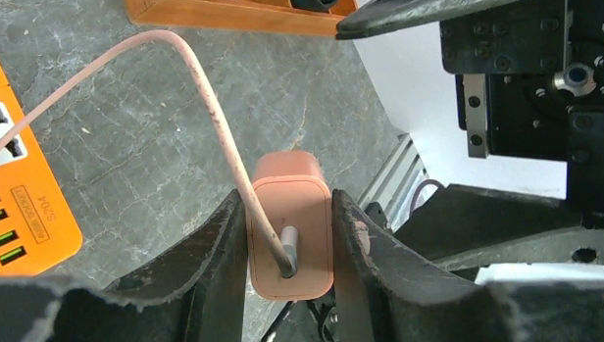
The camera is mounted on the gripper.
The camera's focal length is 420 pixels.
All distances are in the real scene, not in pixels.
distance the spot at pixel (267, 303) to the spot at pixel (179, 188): 13.4 cm
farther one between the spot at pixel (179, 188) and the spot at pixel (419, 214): the spot at pixel (179, 188)
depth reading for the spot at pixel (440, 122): 70.4 cm
